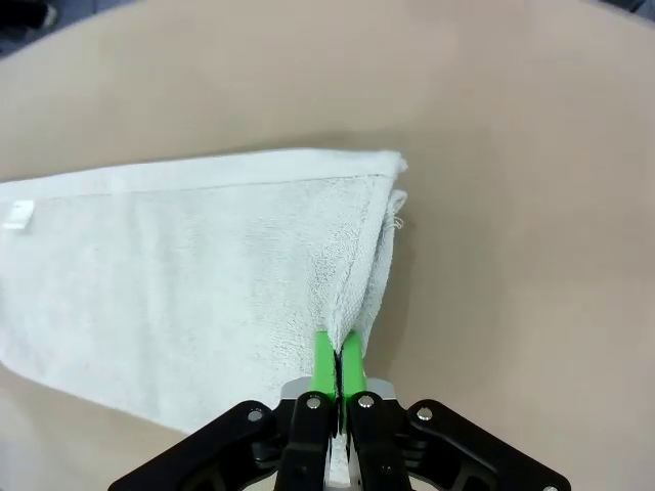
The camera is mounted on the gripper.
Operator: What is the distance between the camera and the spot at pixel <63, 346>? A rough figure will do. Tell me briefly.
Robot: It's roughly 0.22 metres from the lens.
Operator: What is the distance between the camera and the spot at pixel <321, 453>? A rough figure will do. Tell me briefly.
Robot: It's roughly 0.08 metres from the lens.
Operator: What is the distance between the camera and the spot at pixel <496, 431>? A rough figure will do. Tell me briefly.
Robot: It's roughly 0.21 metres from the lens.
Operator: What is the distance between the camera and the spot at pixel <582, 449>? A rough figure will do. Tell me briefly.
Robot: It's roughly 0.21 metres from the lens.
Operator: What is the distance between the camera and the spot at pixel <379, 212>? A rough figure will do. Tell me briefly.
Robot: It's roughly 0.15 metres from the lens.
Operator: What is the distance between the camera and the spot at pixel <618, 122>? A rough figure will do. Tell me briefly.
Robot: It's roughly 0.17 metres from the lens.
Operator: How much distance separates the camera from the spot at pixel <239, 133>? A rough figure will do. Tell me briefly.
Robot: The camera is 0.21 metres from the spot at pixel <239, 133>.
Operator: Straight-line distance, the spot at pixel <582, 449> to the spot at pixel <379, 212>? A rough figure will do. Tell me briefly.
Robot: Roughly 0.25 metres in a straight line.
